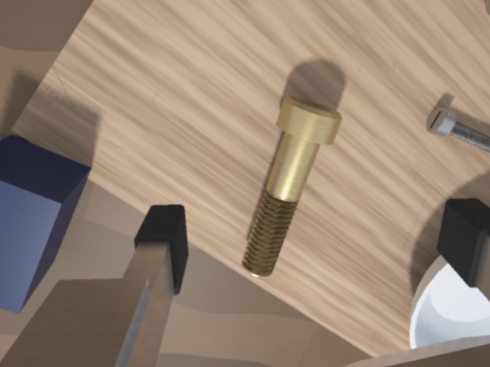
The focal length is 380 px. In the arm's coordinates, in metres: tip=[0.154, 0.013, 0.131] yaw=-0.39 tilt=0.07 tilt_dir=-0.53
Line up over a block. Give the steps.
Block: at (14, 219)
Where the gripper would land: (266, 130)
Error right in the picture: about -0.118 m
Error up in the picture: about -0.024 m
Picture right, in the arm's axes = (cos(yaw), sin(yaw)) = (cos(-0.39), sin(-0.39)) = (0.925, -0.380)
Picture up, in the arm's axes = (-sin(yaw), cos(yaw)) = (0.380, 0.925)
Move = error right * picture right + error up * picture up = -0.118 * (0.925, -0.380) + (-0.024) * (0.380, 0.925) = (-0.118, 0.023) m
New position = tip + move = (0.154, 0.013) + (-0.118, 0.023) = (0.036, 0.036) m
Distance to move = sqrt((-0.118)^2 + 0.023^2) = 0.120 m
Lined up before moving (within 0.02 m)? 0.120 >= 0.02, so no
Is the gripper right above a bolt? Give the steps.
Bolt: at (288, 178)
Where the gripper would land: (266, 130)
Error right in the picture: about 0.008 m
Error up in the picture: about -0.018 m
Picture right, in the arm's axes = (cos(yaw), sin(yaw)) = (cos(-0.39), sin(-0.39)) = (0.925, -0.380)
Picture up, in the arm's axes = (-sin(yaw), cos(yaw)) = (0.380, 0.925)
Move = error right * picture right + error up * picture up = 0.008 * (0.925, -0.380) + (-0.018) * (0.380, 0.925) = (0.001, -0.020) m
New position = tip + move = (0.154, 0.013) + (0.001, -0.020) = (0.155, -0.007) m
Distance to move = sqrt(0.001^2 + (-0.020)^2) = 0.02002 m
Lined up (within 0.02 m)? 0.02002 >= 0.02, so no
